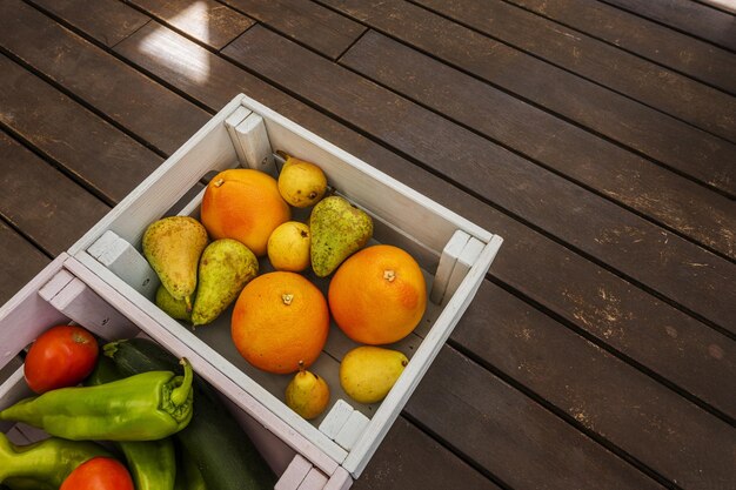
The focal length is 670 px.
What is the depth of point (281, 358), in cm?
69.4
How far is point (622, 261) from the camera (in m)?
1.095
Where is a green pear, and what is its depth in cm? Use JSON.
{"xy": [175, 253], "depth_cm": 72.4}
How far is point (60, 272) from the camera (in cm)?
67.8
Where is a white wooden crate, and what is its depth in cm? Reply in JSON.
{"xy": [352, 180], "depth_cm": 77.1}
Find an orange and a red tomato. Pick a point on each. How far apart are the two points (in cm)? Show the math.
Orange: at (280, 322), depth ≈ 67.5 cm
Red tomato: at (60, 358), depth ≈ 68.1 cm
Difference in the image plane ≈ 22.6 cm
Depth difference = 68.1 − 67.5 = 0.6 cm
Total distance = √(difference in the image plane² + depth difference²) = √(22.6² + 0.6²) = 22.6 cm
